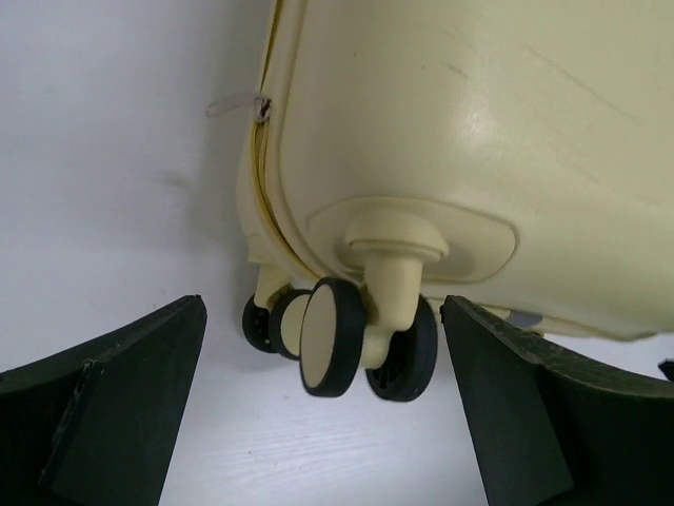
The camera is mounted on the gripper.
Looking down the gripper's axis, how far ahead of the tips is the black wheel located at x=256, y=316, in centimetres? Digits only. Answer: 8.3
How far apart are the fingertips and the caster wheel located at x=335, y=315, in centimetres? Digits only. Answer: 0.7
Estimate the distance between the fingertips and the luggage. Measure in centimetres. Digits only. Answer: 7.4
